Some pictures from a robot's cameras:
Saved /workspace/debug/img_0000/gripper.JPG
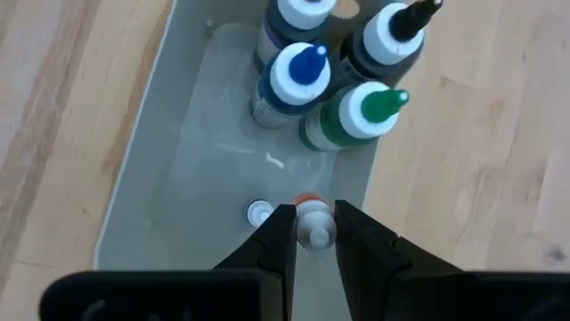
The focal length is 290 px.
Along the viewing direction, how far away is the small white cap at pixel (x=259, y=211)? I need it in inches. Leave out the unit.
7.1

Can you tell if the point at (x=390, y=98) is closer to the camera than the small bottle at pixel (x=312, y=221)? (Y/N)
N

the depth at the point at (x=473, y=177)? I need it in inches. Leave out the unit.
10.6

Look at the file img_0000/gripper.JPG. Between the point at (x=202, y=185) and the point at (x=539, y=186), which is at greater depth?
point at (x=539, y=186)

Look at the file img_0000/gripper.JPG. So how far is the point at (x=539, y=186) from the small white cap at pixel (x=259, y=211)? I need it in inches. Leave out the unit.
11.4

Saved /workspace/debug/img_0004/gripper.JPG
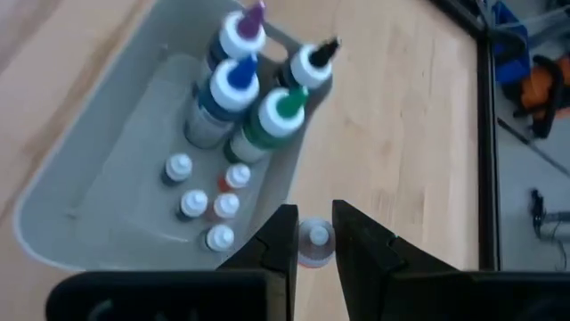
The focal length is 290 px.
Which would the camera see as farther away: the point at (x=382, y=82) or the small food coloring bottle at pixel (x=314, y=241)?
point at (x=382, y=82)

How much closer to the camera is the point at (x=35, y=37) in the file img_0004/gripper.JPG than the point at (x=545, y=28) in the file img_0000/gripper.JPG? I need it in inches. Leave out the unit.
3.0

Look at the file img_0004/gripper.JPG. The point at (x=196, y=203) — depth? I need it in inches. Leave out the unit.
8.0

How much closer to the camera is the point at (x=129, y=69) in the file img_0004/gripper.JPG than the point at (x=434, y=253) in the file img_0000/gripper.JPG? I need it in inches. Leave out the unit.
2.4

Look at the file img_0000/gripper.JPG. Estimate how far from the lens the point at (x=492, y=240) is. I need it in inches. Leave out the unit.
10.8

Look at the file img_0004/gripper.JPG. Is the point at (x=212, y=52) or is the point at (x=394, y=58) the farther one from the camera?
point at (x=394, y=58)

